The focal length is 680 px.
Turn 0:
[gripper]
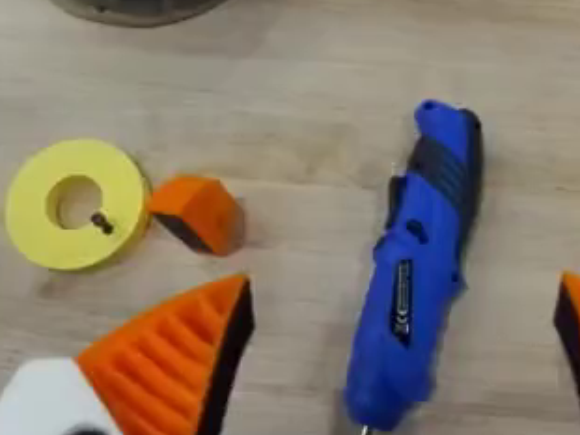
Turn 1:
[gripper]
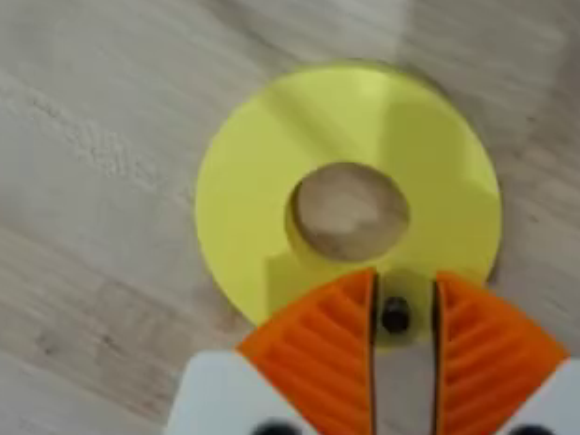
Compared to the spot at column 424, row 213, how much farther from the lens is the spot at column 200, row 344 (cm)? 4cm.
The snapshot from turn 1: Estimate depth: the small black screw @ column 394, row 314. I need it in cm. 20cm.
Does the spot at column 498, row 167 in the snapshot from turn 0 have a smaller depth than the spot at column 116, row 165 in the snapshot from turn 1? No.
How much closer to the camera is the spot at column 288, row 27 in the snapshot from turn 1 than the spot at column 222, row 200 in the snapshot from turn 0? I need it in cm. 23cm.
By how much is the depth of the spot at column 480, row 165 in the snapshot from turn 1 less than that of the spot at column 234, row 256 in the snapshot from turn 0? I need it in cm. 26cm.
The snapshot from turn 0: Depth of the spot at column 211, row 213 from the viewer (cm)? 41cm.
